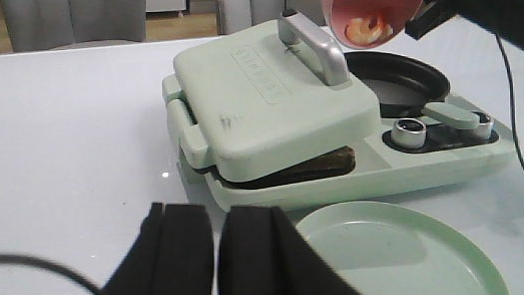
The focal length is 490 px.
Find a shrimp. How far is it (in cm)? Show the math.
Pixel: (370, 29)
Opposite edges: (345, 34), (390, 25)
Span in the image = √((390 − 345)² + (34 − 25)²) = 46 px
Actual span ≈ 5.7 cm
Depth = focal length × actual span ÷ span in the image = 490 × 5.7 ÷ 46 = 60.7 cm
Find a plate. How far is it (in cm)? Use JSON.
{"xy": [410, 264], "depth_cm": 44.9}
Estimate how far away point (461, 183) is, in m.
0.565
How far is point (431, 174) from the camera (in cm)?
50.2
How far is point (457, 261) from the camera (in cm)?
44.8
